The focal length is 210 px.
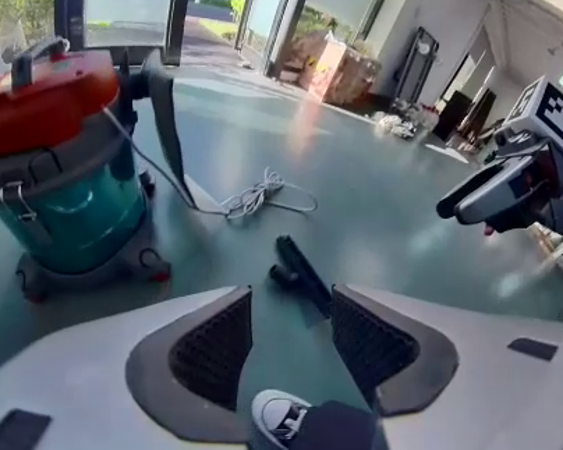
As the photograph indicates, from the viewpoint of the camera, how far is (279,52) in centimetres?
142.5

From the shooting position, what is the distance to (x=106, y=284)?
0.422 meters

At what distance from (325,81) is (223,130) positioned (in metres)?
1.129

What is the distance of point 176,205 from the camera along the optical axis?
61.0 cm

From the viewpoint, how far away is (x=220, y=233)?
0.603 meters

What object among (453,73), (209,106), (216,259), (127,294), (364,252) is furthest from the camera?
(453,73)

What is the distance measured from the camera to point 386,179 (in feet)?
3.586

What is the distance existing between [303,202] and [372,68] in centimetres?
167.5

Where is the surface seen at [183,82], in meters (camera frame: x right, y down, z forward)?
(-0.657, -0.891, 1.101)

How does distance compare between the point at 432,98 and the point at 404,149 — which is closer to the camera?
the point at 404,149

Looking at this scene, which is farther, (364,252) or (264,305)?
(364,252)

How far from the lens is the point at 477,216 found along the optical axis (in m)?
0.158

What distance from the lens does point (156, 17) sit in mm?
868

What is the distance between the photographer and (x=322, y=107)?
4.899 feet

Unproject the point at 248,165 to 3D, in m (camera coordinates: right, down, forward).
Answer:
(-0.134, -0.238, 0.815)

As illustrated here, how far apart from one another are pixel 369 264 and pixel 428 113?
10.954 ft

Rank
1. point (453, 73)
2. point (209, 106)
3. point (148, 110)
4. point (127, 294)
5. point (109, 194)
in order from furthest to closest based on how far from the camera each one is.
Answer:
point (453, 73)
point (209, 106)
point (148, 110)
point (127, 294)
point (109, 194)

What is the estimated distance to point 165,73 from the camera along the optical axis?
0.239m

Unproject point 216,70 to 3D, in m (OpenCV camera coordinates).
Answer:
(-0.554, -1.238, 1.394)

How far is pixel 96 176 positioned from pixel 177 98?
3.263 ft

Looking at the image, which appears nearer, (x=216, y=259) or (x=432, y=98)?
(x=216, y=259)

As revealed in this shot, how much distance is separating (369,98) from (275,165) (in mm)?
1984

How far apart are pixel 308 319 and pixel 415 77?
9.668 ft
